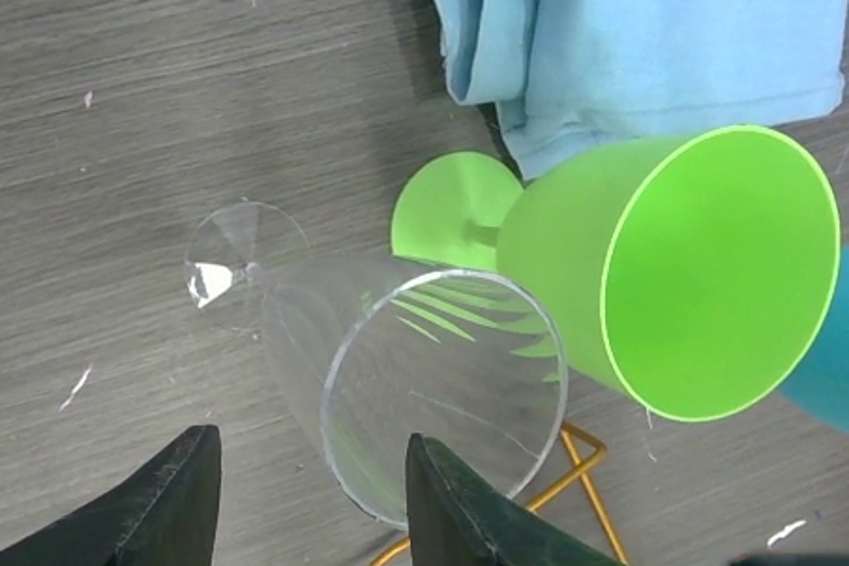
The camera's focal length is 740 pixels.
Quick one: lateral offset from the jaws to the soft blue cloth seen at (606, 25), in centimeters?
Best guess: 11.8 cm right.

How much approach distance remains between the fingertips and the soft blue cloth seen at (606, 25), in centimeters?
21.4 cm more.

